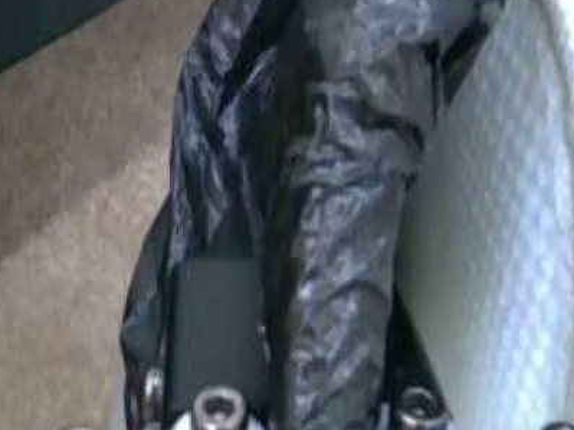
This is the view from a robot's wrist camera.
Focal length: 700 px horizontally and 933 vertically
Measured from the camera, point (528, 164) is 13 cm away.
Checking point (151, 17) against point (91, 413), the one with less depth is point (91, 413).
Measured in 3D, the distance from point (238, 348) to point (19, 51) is 28 cm.
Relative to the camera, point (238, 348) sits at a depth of 10 cm.
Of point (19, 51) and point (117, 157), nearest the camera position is point (19, 51).
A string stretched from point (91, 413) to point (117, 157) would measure 18 cm.
